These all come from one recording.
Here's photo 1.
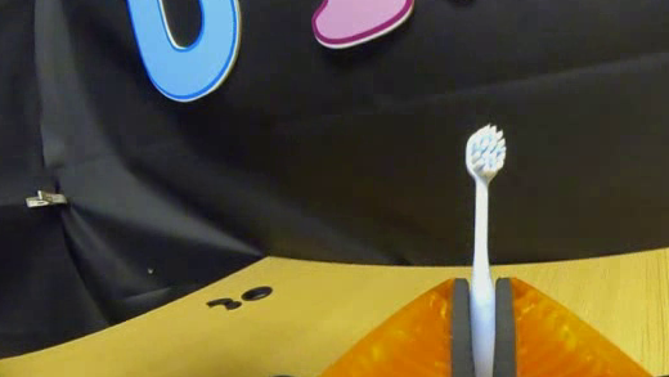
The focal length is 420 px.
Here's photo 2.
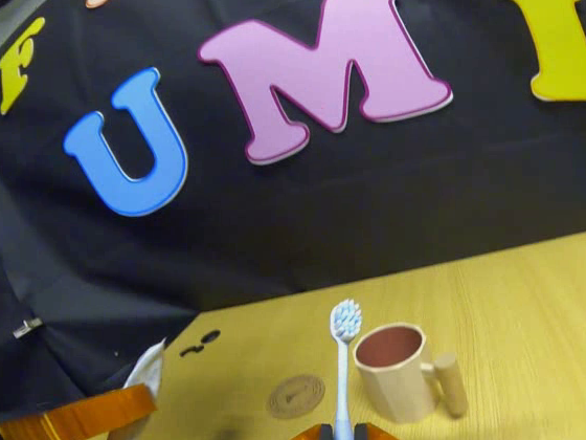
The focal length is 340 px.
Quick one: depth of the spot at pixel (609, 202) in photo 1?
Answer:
13.0 inches
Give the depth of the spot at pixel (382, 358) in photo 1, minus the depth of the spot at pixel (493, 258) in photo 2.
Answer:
-17.4 inches
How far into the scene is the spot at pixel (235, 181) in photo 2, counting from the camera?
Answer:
24.0 inches
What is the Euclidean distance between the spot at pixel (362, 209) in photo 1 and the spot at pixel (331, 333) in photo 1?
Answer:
7.3 inches
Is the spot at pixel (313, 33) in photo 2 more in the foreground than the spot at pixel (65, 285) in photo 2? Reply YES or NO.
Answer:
YES
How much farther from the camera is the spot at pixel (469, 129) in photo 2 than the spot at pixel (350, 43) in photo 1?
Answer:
3.3 inches
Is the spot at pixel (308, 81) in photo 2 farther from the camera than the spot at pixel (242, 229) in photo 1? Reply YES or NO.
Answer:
NO
